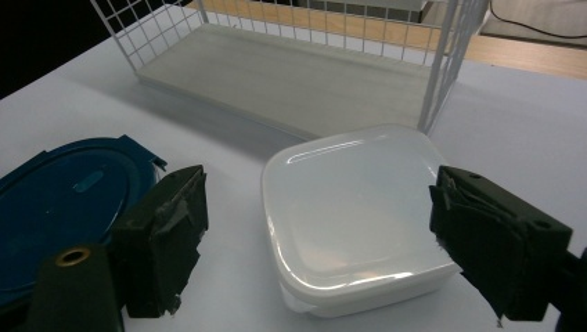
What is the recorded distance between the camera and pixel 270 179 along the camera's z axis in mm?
209

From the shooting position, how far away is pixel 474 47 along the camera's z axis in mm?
395

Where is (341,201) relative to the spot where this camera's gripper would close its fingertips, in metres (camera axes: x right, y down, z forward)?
(0.022, 0.016, 0.080)

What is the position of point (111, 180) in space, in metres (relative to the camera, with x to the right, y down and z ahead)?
(-0.134, 0.011, 0.222)

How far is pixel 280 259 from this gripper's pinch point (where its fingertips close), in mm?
78

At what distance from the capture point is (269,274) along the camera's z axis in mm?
235

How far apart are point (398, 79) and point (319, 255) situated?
247mm

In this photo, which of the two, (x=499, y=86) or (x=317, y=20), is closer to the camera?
(x=499, y=86)

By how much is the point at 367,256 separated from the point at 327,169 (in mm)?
66

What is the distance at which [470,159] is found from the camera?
10.91 inches

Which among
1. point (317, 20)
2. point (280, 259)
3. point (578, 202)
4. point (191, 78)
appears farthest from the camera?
point (317, 20)

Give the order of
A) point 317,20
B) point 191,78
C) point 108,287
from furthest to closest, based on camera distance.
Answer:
point 317,20 → point 191,78 → point 108,287

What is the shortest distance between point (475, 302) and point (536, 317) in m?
0.166

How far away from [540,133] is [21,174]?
45.7 centimetres

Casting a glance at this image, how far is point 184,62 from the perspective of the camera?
16.68 inches

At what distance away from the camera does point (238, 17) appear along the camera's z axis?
1.585 ft

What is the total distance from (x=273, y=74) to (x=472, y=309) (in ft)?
1.022

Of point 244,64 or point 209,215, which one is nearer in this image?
point 209,215

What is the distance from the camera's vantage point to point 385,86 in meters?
0.334

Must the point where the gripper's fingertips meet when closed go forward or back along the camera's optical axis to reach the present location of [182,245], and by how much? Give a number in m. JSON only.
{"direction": "back", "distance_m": 0.034}

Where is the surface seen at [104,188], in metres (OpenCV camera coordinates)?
(-0.137, 0.017, 0.217)

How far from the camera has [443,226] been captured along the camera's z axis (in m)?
0.089

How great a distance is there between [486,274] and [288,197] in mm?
135

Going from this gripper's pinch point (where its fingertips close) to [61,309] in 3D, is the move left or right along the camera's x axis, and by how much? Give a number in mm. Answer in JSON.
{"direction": "left", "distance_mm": 48}

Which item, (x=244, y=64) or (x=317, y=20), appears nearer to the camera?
(x=244, y=64)

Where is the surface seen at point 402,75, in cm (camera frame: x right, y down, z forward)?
(12.5, -10.3, 34.3)

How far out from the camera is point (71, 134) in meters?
0.377
